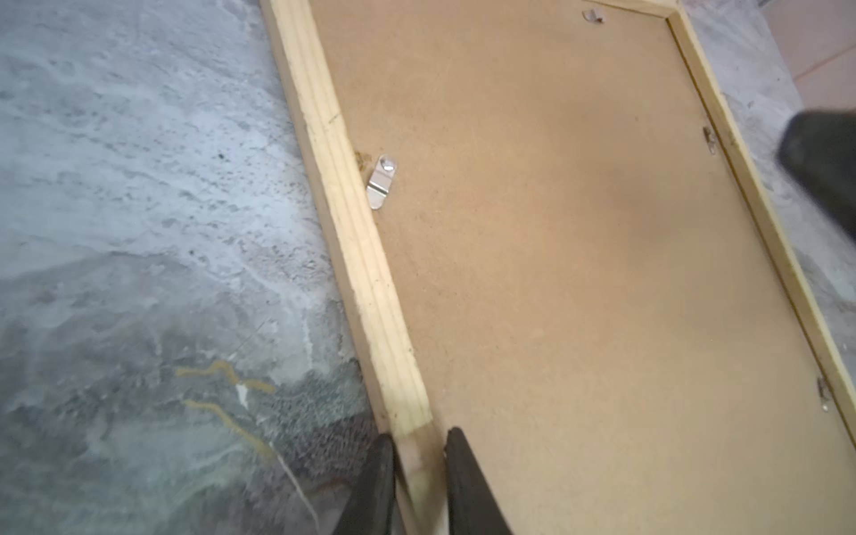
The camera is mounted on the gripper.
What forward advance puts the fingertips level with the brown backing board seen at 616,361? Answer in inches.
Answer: 2.0 inches from the fingertips.
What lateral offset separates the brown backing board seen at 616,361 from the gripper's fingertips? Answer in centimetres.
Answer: Maybe 9.7 centimetres to the right.
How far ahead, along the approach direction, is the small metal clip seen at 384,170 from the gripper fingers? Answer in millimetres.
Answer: Looks like 66 millimetres.
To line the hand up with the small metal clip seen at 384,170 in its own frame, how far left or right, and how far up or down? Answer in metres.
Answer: Shift 0.013 metres to the left and 0.069 metres up.
